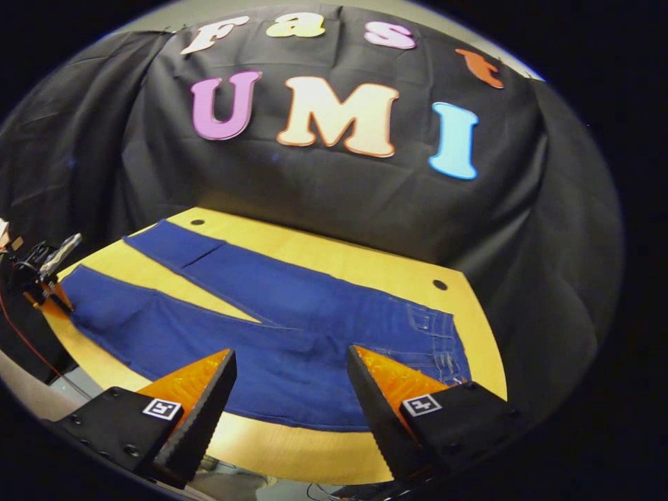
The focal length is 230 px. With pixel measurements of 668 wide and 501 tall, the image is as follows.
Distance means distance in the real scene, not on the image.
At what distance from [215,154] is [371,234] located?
62.0cm

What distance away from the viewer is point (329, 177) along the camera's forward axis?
2.145ft

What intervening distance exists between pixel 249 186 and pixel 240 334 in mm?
559

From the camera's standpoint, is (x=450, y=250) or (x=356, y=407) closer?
(x=356, y=407)

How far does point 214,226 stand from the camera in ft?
2.169

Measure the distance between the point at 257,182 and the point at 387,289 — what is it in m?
0.547

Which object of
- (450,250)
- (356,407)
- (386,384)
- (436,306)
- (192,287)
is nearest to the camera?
(386,384)

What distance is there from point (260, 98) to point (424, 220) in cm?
69.2

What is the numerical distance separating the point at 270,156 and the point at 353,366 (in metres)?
0.683

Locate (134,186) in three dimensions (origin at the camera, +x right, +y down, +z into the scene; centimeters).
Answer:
(-81.1, -32.4, 61.1)

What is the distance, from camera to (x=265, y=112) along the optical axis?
544 mm

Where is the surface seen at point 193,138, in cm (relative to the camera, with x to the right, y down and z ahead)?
(-47.2, -46.5, 57.5)

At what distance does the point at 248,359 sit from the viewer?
0.911ft

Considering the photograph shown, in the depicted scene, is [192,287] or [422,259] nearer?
[192,287]

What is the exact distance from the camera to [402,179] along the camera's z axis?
639 mm

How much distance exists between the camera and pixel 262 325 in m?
0.348

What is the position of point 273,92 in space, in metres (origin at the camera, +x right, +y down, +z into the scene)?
(-0.156, -0.560, 0.507)

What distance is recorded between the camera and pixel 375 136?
58.2cm

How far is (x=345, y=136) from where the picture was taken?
586 mm

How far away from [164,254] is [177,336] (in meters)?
0.300

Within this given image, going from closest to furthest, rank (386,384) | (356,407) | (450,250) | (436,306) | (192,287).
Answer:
(386,384) < (356,407) < (192,287) < (436,306) < (450,250)

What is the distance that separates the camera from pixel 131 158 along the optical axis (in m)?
0.539
